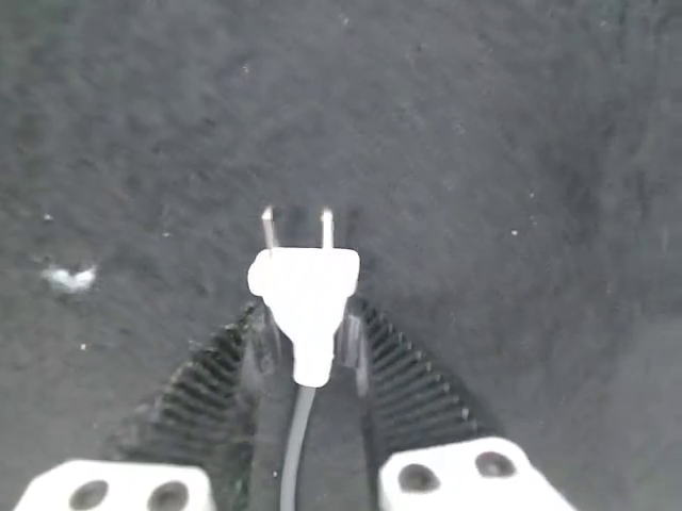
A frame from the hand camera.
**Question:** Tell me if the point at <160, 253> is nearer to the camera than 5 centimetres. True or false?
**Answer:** False.

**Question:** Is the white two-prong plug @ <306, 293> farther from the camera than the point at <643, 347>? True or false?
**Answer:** False.

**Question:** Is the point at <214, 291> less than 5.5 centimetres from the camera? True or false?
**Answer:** False.

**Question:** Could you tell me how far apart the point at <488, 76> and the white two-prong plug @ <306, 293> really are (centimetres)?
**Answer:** Approx. 6.3 centimetres.

